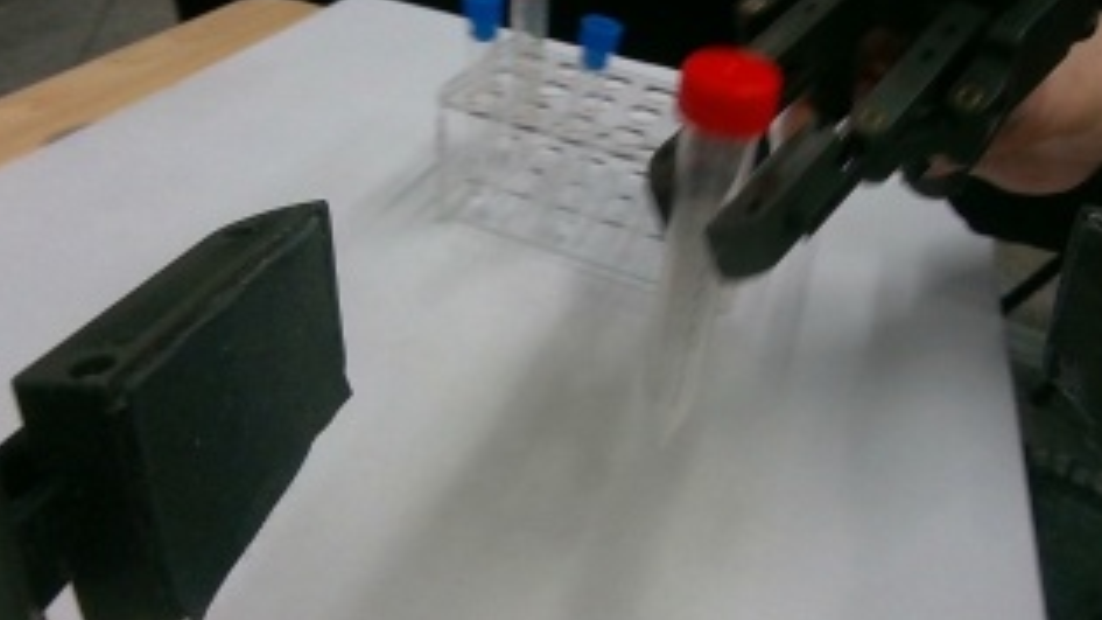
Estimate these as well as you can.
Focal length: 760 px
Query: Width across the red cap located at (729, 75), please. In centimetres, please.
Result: 2 cm.
